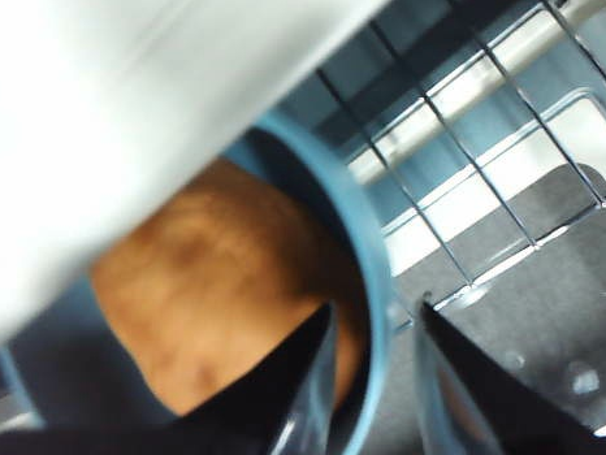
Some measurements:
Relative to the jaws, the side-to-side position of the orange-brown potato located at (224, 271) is 3.8 centimetres to the left.
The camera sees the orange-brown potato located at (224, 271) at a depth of 14.1 centimetres.
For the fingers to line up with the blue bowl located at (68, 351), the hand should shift 10.0 centimetres to the left.
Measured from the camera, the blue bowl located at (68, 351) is 18.8 centimetres away.
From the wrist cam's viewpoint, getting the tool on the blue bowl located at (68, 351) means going down.
